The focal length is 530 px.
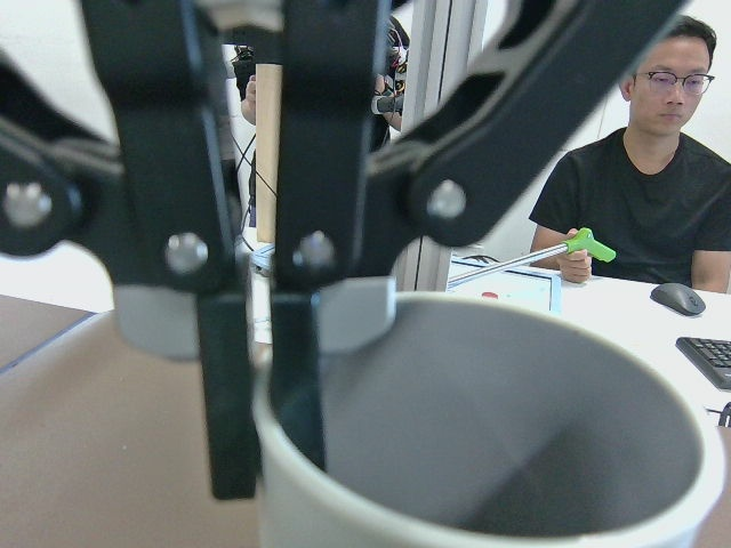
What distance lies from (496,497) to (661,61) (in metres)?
1.342

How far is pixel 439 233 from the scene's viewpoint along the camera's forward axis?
0.086 meters

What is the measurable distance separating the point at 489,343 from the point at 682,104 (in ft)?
4.327

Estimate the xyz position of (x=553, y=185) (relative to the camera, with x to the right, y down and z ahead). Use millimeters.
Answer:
(499, -232, 1416)

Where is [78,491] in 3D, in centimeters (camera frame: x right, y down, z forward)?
(-21.9, 16.6, 39.9)

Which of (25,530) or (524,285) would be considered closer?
(25,530)

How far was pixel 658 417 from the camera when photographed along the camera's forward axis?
11.4 centimetres

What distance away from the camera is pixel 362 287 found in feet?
0.310

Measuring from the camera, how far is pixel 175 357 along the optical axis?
0.317 feet

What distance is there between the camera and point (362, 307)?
96 mm

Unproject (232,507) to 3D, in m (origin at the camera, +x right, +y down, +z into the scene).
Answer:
(-0.101, 0.177, 0.396)

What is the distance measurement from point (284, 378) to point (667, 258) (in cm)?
146.4

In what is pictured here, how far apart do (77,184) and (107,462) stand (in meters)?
0.422

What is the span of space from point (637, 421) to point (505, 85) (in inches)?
3.37

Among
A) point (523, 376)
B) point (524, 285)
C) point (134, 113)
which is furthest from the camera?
point (524, 285)

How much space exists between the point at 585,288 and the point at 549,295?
17.1 cm

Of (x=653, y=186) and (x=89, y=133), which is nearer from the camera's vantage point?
(x=89, y=133)

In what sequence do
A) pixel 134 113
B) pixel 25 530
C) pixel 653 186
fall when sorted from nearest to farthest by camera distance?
pixel 134 113 → pixel 25 530 → pixel 653 186

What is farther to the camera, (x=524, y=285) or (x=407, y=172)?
(x=524, y=285)

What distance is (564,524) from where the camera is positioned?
13.9 centimetres

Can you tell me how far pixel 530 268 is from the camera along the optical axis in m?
1.116

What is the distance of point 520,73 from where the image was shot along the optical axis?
0.076 m

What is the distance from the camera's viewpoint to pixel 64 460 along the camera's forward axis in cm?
42.6
